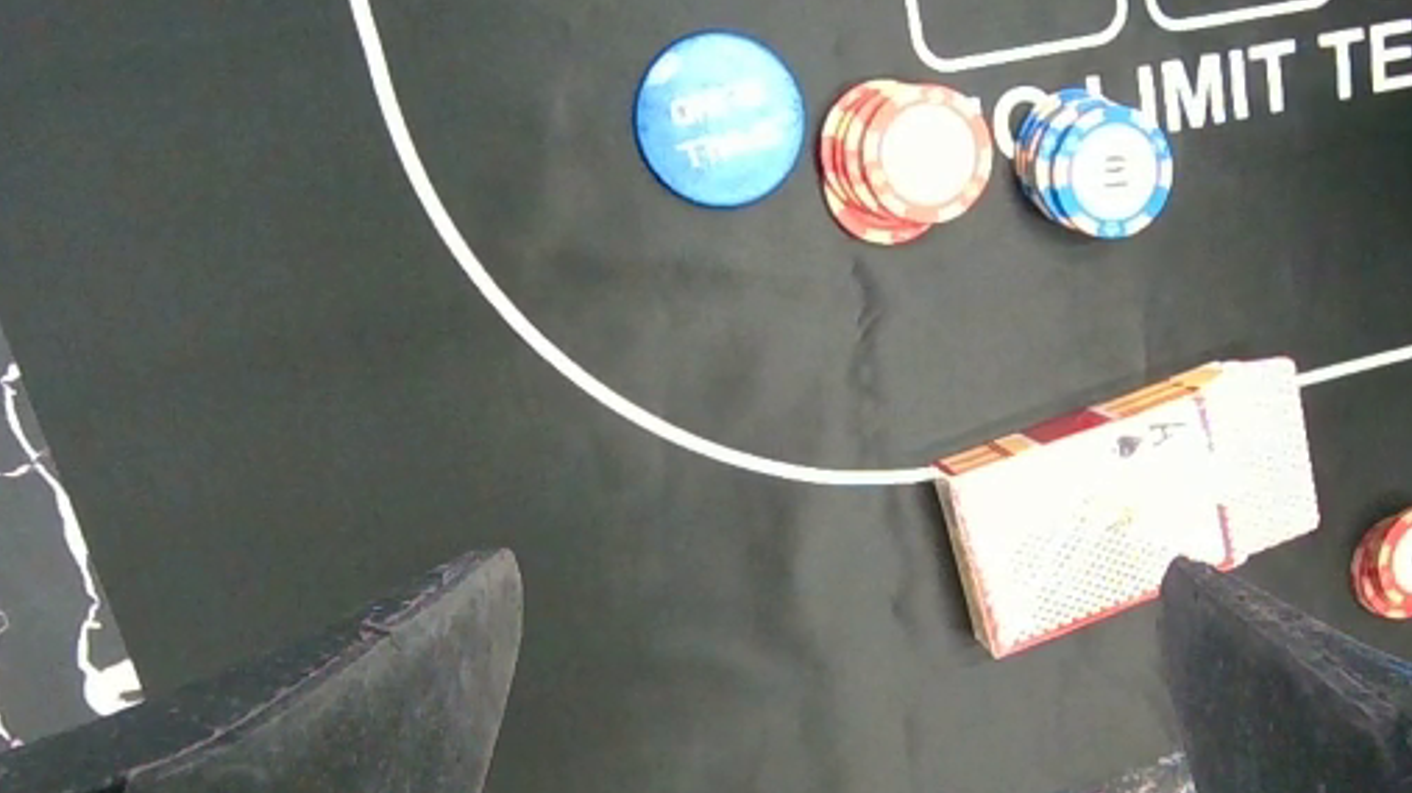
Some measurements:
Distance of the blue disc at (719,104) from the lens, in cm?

31

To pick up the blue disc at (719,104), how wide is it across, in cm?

5

